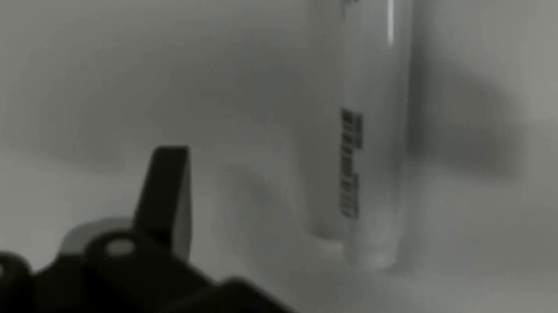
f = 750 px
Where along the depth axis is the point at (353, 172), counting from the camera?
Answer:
17 cm
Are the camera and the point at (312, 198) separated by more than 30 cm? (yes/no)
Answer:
no
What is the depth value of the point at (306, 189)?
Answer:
19 cm
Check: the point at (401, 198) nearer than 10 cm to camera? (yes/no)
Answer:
no
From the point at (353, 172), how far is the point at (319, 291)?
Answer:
4 cm
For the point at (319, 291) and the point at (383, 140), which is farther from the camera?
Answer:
the point at (319, 291)
